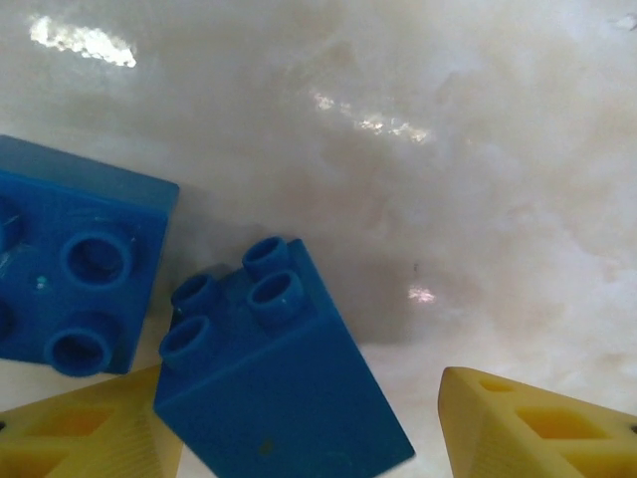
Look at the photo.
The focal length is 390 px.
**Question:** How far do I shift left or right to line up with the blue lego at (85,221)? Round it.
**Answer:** left: 4 cm

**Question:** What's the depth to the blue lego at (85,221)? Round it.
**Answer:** about 6 cm

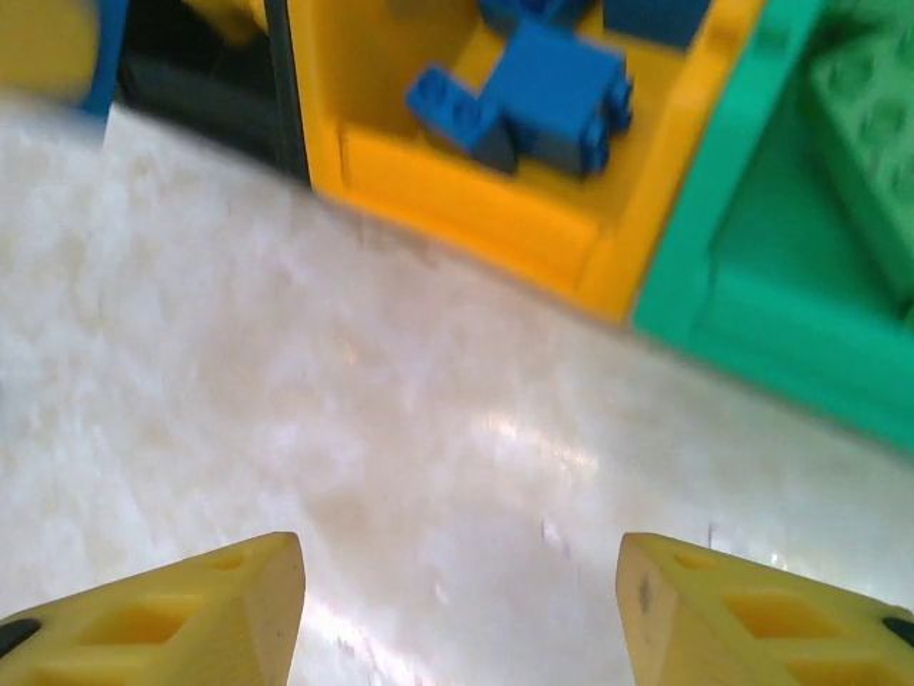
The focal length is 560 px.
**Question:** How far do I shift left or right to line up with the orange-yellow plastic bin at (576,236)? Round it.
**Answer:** right: 3 cm

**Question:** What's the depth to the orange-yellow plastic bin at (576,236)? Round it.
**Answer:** about 16 cm

